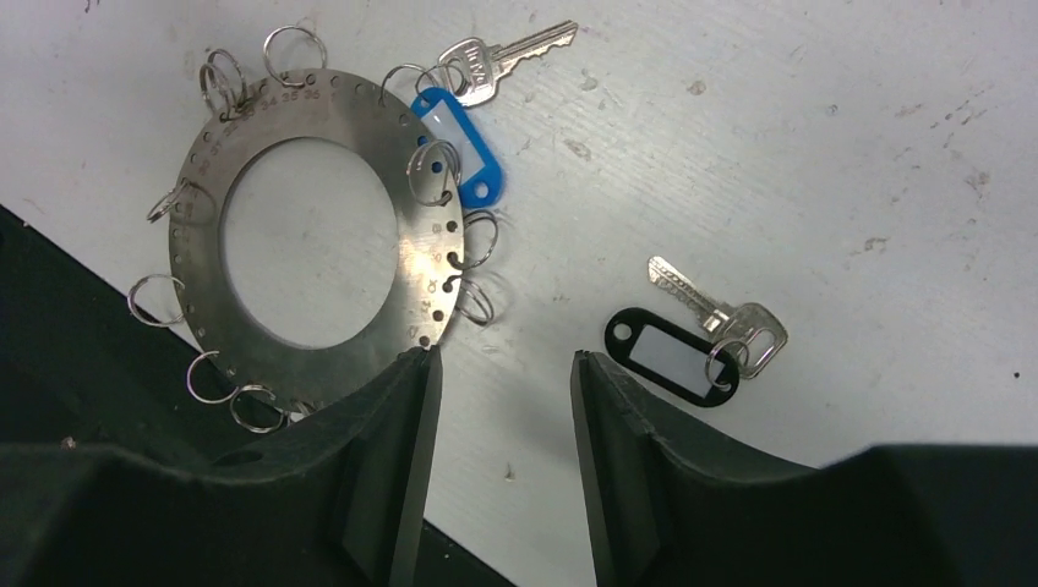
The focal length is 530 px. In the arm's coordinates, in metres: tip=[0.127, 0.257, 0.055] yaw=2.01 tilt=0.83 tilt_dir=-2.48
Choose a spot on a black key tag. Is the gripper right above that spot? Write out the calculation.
Black key tag: pixel (650, 345)
Where the gripper would land: (539, 333)
Offset right in the image ≈ 0.040 m
Offset up in the image ≈ -0.002 m
Image right, in the arm's axes = (cos(yaw), sin(yaw)) = (cos(2.01), sin(2.01)) = (-0.425, 0.905)
Image up, in the arm's axes = (-sin(yaw), cos(yaw)) = (-0.905, -0.425)
Move = offset right × image right + offset up × image up = 0.040 × (-0.425, 0.905) + (-0.002) × (-0.905, -0.425) = (-0.015, 0.037) m
Target = tip + move = (0.127, 0.257) + (-0.015, 0.037) = (0.112, 0.294) m
Length of the move = √((-0.015)² + 0.037²) = 0.040 m
Lined up (within 0.02 m)? 0.040 ≥ 0.02, so no
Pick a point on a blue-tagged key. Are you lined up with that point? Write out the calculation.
Blue-tagged key: pixel (437, 109)
Where the gripper would land: (539, 333)
Offset right in the image ≈ -0.039 m
Offset up in the image ≈ 0.084 m
Image right, in the arm's axes = (cos(yaw), sin(yaw)) = (cos(2.01), sin(2.01)) = (-0.425, 0.905)
Image up, in the arm's axes = (-sin(yaw), cos(yaw)) = (-0.905, -0.425)
Move = offset right × image right + offset up × image up = -0.039 × (-0.425, 0.905) + 0.084 × (-0.905, -0.425) = (-0.059, -0.071) m
Target = tip + move = (0.127, 0.257) + (-0.059, -0.071) = (0.068, 0.186) m
Length of the move = √((-0.059)² + (-0.071)²) = 0.092 m
Lined up (within 0.02 m)? 0.092 ≥ 0.02, so no
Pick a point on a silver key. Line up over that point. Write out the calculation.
Silver key: pixel (485, 61)
Where the gripper would land: (539, 333)
Offset right in the image ≈ -0.021 m
Offset up in the image ≈ 0.101 m
Image right, in the arm's axes = (cos(yaw), sin(yaw)) = (cos(2.01), sin(2.01)) = (-0.425, 0.905)
Image up, in the arm's axes = (-sin(yaw), cos(yaw)) = (-0.905, -0.425)
Move = offset right × image right + offset up × image up = -0.021 × (-0.425, 0.905) + 0.101 × (-0.905, -0.425) = (-0.082, -0.062) m
Target = tip + move = (0.127, 0.257) + (-0.082, -0.062) = (0.045, 0.195) m
Length of the move = √((-0.082)² + (-0.062)²) = 0.103 m
Lined up before the move (within 0.02 m)? 0.103 ≥ 0.02, so no
